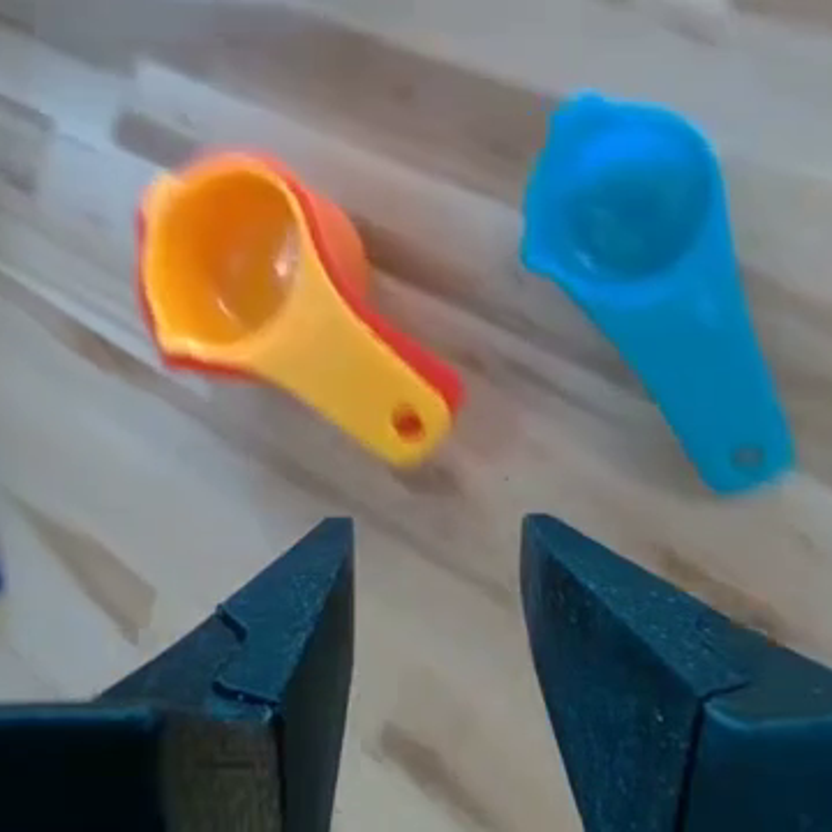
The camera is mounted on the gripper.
How far is the yellow plastic measuring cup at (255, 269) from where the fingertips are?
[A] 40.9 cm
[B] 21.9 cm
Answer: B
